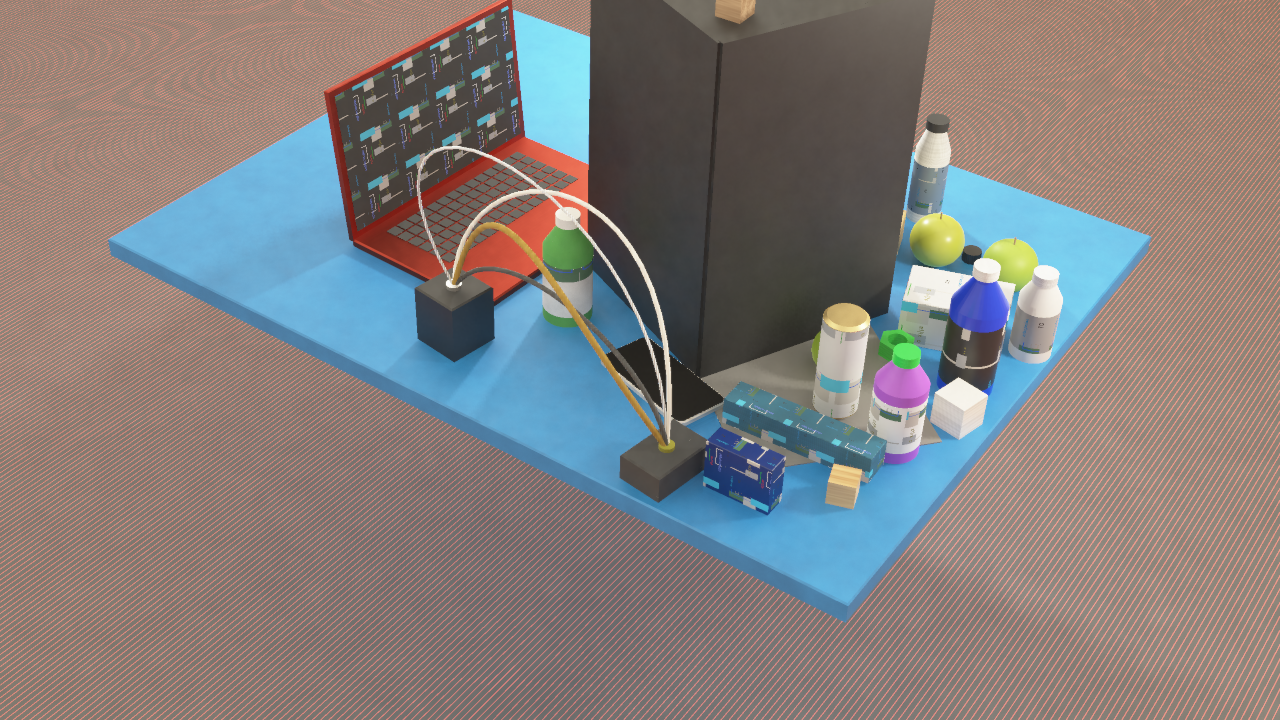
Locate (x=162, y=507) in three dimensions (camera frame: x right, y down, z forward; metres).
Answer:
(-0.777, 0.240, 2.727)

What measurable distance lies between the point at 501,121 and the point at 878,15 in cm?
70.3

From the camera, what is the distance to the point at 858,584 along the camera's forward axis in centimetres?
173.8

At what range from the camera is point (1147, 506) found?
9.197 feet

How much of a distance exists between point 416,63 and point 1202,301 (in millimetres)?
1791

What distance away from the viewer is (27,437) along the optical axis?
2852 mm

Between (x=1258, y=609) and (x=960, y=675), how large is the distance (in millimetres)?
513

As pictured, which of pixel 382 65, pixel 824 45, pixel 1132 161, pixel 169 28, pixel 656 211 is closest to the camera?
pixel 824 45

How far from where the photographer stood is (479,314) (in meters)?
2.000

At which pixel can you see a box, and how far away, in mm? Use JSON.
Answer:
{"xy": [803, 430], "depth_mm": 1871}

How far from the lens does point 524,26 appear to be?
269.8cm

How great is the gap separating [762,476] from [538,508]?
3.339ft

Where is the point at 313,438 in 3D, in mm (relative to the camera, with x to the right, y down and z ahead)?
(-560, 135, 2873)

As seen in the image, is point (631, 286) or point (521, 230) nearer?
point (631, 286)

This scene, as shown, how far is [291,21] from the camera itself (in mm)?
4079

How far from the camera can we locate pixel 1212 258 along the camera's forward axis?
3.393 meters

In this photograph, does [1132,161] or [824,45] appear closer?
[824,45]

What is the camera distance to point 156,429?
9.444 feet
